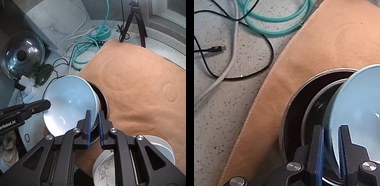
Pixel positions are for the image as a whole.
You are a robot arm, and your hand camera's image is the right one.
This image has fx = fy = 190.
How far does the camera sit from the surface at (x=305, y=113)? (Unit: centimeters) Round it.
16 cm
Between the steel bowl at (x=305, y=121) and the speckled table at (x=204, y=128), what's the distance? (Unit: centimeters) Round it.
16 cm
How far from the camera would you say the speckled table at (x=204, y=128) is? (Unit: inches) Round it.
9 in
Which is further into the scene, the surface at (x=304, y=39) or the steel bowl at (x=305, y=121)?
the surface at (x=304, y=39)
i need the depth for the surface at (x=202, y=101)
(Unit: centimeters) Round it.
25 cm
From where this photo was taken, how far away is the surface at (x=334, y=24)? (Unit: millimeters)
282 mm
